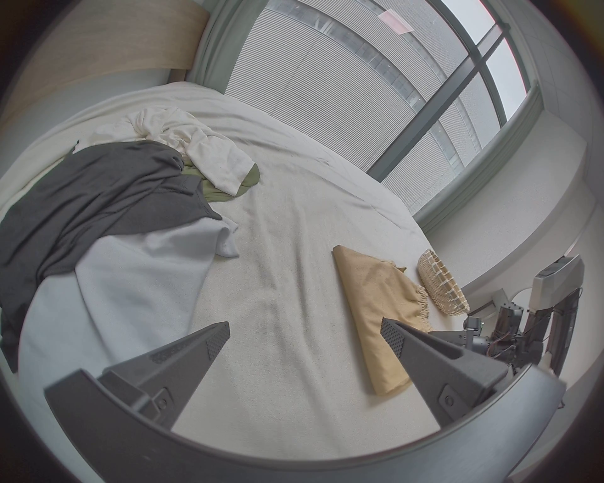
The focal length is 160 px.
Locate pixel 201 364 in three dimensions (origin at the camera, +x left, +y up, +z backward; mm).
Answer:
(48, -58, -58)

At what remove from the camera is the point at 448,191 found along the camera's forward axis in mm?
1258

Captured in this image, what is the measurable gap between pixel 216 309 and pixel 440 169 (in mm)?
1944

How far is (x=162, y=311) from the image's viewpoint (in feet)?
0.366

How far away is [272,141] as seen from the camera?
49.8cm

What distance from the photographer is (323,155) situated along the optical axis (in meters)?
0.778

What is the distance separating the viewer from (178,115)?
0.691ft

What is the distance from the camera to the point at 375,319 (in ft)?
0.704

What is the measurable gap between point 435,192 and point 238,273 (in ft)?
6.643

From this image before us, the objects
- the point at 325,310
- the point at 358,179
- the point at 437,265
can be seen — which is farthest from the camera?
the point at 358,179

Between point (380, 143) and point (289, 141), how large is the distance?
39.13 inches

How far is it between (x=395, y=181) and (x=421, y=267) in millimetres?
1156

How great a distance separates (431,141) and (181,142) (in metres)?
1.684

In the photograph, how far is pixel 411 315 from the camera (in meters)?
0.272

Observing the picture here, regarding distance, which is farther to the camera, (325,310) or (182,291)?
(325,310)

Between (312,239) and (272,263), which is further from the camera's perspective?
(312,239)

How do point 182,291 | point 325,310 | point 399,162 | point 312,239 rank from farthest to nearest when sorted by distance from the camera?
point 399,162, point 312,239, point 325,310, point 182,291

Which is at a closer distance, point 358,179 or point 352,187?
point 352,187

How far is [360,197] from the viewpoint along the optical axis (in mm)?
617

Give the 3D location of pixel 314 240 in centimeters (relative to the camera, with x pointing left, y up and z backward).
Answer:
(-2.3, 0.2, -30.7)

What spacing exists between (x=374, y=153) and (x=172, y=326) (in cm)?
157.6

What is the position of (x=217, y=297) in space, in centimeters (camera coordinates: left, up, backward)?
(9.3, -6.1, -16.3)

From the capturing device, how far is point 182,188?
6.86 inches
